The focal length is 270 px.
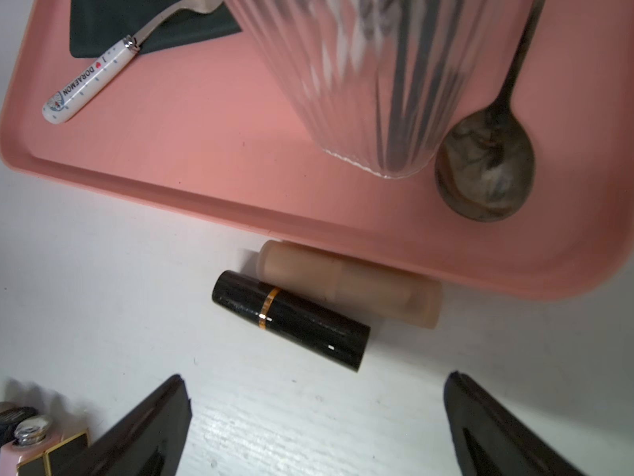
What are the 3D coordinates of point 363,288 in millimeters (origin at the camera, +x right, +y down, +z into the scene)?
(21, 21, 120)

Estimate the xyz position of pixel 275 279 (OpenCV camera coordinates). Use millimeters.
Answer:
(-20, 19, 130)

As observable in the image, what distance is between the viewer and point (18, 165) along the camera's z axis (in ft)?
0.629

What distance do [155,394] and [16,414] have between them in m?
0.177

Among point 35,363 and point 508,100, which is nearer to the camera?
point 508,100

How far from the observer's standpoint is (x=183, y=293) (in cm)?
16.0

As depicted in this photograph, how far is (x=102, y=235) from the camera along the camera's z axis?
0.180 metres

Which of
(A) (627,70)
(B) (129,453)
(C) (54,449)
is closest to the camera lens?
(B) (129,453)

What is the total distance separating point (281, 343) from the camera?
0.465ft

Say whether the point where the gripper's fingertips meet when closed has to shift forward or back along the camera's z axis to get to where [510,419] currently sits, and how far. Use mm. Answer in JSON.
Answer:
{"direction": "back", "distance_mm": 24}

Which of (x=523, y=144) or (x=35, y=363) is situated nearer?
(x=523, y=144)

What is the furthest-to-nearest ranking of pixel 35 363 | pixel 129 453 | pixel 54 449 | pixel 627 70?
pixel 35 363
pixel 54 449
pixel 627 70
pixel 129 453

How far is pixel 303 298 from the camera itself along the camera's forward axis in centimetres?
12.9

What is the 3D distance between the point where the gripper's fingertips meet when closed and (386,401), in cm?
5.0

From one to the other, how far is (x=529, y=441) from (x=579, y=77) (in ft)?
0.451

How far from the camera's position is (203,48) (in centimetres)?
17.1

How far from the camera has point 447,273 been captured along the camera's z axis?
116 mm

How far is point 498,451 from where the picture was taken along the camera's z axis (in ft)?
0.229

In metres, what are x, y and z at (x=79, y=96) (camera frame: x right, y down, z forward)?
(-0.164, -0.091, 0.183)

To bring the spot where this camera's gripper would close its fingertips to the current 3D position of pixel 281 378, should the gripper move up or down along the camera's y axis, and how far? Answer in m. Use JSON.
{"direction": "down", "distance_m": 0.019}

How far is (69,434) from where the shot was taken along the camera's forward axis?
0.558ft

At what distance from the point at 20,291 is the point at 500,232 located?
30.9 cm

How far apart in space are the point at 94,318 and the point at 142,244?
2.23 inches

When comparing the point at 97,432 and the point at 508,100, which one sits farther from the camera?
the point at 97,432

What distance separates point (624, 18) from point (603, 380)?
142 millimetres

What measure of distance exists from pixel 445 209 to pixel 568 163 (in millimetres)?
51

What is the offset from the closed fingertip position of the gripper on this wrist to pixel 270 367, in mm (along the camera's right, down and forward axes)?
(-25, 14, 46)
